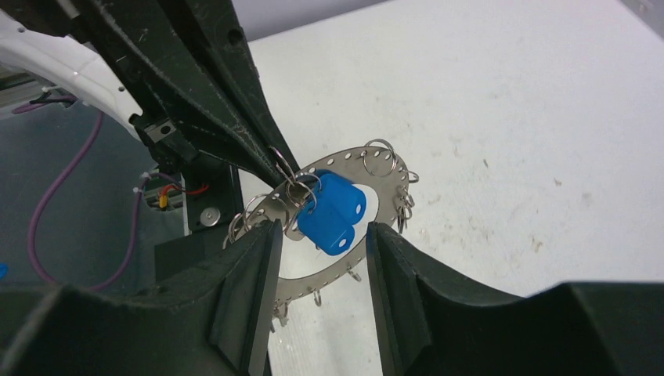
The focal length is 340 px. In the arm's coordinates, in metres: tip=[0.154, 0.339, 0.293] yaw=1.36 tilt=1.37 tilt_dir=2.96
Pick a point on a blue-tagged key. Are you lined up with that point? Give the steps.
Blue-tagged key: pixel (330, 213)
Spot straight below the gripper: (329, 245)
Gap right in the picture: about 0.001 m
Gap up in the picture: about 0.016 m
Picture right, in the arm's axes = (cos(yaw), sin(yaw)) = (cos(1.36), sin(1.36)) = (0.209, 0.978)
Picture up, in the arm's axes = (-sin(yaw), cos(yaw)) = (-0.978, 0.209)
Move = gap right * picture right + gap up * picture up = 0.001 * (0.209, 0.978) + 0.016 * (-0.978, 0.209) = (-0.015, 0.004) m
New position = tip + move = (0.154, 0.339) + (-0.015, 0.004) = (0.139, 0.343) m
Length of the move = sqrt((-0.015)^2 + 0.004^2) = 0.016 m
Lined up (within 0.02 m)? 0.016 < 0.02, so yes
